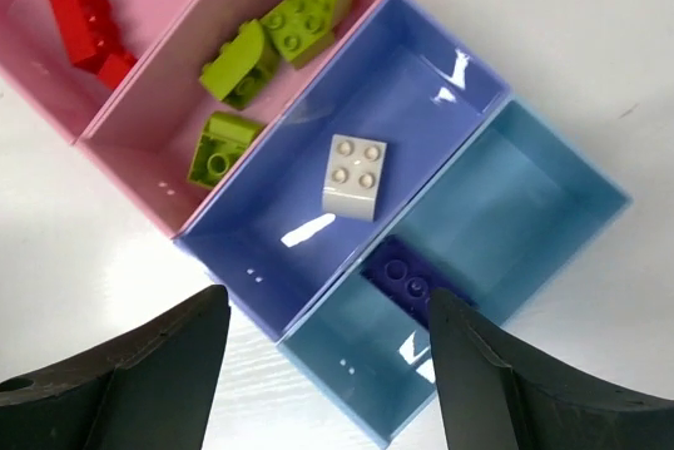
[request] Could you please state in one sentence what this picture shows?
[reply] The picture shows a robot gripper above pink and blue containers that hold toy building bricks of various colours.
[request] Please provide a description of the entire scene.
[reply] Several open pink and blue containers stand side by side on a pale surface, holding toy bricks in red, lime green, white and dark purple. Two black gripper fingers extend into view from the bottom of the picture.
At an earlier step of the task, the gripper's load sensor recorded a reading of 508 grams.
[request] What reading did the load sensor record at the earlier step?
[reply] 508 grams
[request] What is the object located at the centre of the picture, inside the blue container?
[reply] It is a white toy building brick with four studs on top.
[request] Along the direction of approach, how far does the beige brick at (353, 178) lie ahead of the tips? Use a full sentence.
[reply] Ignoring sideways offset, the beige brick at (353, 178) is ahead of the fingertips along the tool axis by 5.1 inches.
